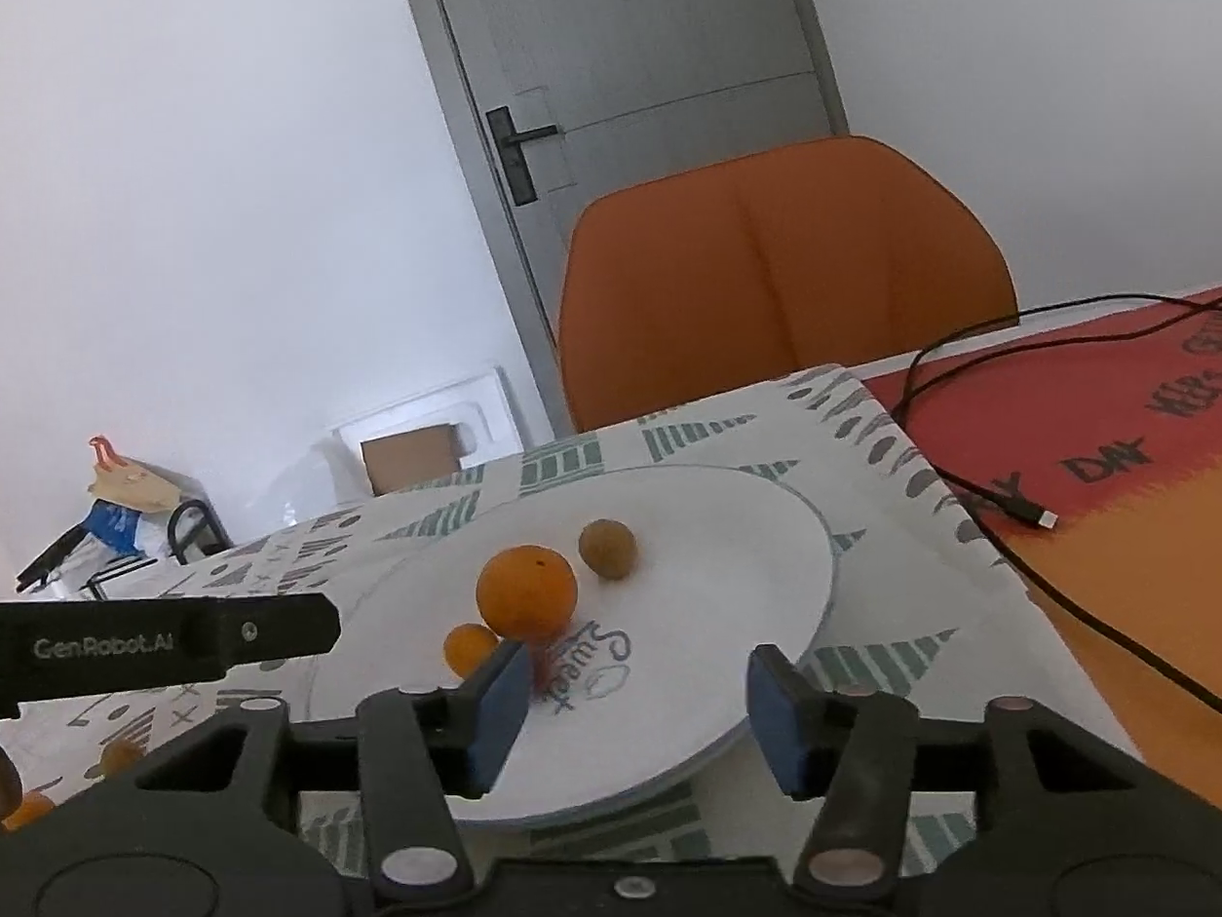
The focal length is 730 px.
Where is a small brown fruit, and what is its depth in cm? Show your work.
Position in the image: (605, 545)
Edges: (587, 526), (632, 571)
Size in the image = √((632 − 587)² + (571 − 526)²) = 64 px
Real size ≈ 2.8 cm
Distance = focal length × real size / size in the image = 730 × 2.8 / 64 = 31.9 cm
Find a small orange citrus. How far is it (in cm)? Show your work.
Position in the image: (524, 593)
Edges: (477, 584), (576, 601)
Size in the image = √((576 − 477)² + (601 − 584)²) = 100 px
Real size ≈ 4.0 cm
Distance = focal length × real size / size in the image = 730 × 4.0 / 100 = 29.2 cm
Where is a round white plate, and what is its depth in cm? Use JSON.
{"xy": [736, 571], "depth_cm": 28.1}
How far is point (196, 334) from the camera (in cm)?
161.0
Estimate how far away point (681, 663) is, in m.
0.261
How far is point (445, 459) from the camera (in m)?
1.718
